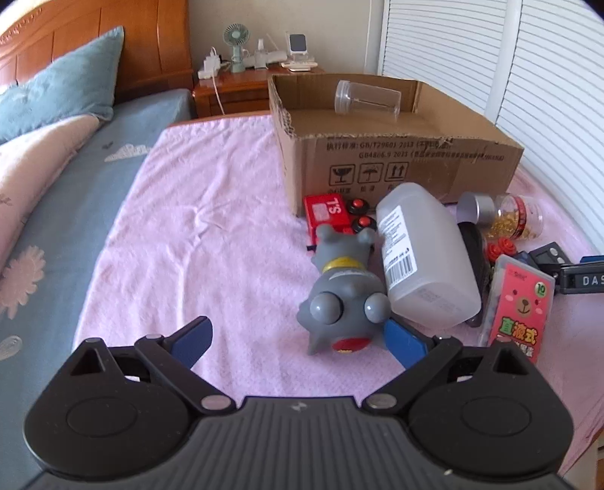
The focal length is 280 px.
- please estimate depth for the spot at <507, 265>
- ~15.7 centimetres
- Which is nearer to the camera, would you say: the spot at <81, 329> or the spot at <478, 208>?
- The spot at <81, 329>
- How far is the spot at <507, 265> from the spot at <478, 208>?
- ~6.4 centimetres
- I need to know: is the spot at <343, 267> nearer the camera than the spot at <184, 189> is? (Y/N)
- Y
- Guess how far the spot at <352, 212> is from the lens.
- ~20.7 centimetres
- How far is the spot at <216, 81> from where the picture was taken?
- ~80.4 centimetres
